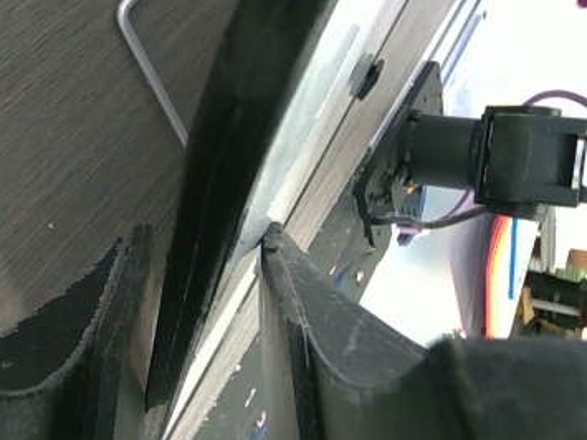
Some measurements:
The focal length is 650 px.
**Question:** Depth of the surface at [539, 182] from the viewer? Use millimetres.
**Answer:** 509mm

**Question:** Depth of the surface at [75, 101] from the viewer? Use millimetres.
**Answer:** 247mm

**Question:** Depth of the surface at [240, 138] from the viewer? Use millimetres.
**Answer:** 80mm

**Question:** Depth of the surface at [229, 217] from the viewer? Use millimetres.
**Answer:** 89mm

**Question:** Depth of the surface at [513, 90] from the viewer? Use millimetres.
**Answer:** 880mm

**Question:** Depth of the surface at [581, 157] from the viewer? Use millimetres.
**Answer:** 498mm

